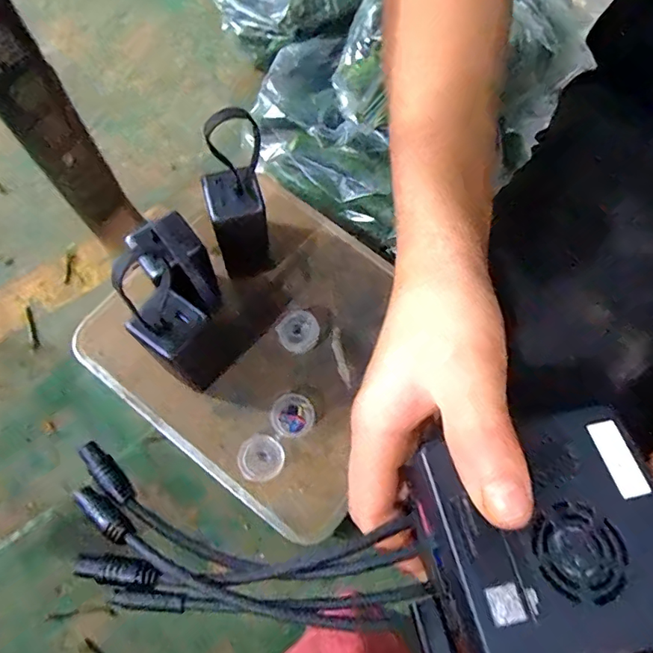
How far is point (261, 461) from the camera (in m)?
0.46
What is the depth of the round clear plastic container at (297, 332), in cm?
50.2
